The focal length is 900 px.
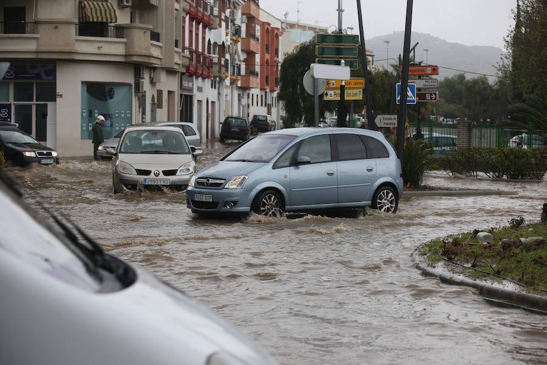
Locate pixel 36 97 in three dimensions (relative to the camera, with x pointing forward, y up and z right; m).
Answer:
(39.75, 3.75, -10.51)

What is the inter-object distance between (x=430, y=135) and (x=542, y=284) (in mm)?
31544

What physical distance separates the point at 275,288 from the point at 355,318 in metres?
1.59

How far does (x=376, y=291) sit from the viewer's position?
28.9ft

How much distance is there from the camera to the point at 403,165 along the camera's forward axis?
74.2ft

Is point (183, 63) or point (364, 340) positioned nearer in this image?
point (364, 340)

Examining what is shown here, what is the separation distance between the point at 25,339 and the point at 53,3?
38.9 metres

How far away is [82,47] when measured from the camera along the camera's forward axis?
39.6 meters

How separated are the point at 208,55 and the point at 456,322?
188ft

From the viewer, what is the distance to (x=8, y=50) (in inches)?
1526

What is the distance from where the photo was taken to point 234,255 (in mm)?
11156

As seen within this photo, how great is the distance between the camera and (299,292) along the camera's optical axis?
8609mm

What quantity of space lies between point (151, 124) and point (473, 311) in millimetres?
16405

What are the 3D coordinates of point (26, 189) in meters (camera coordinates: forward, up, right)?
(2.61, -0.02, -0.72)

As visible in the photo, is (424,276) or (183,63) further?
(183,63)

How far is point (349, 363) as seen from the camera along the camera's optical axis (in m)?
5.93

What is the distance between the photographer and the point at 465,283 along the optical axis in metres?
8.89

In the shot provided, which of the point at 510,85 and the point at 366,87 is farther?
the point at 510,85

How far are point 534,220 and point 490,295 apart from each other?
749 cm

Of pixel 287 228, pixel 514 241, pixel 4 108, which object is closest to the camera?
pixel 514 241

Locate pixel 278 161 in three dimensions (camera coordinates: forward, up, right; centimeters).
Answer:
(1486, 35, 8)

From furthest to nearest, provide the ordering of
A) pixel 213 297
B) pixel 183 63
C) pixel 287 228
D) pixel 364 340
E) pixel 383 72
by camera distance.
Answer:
pixel 383 72
pixel 183 63
pixel 287 228
pixel 213 297
pixel 364 340

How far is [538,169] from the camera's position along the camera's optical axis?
27297mm
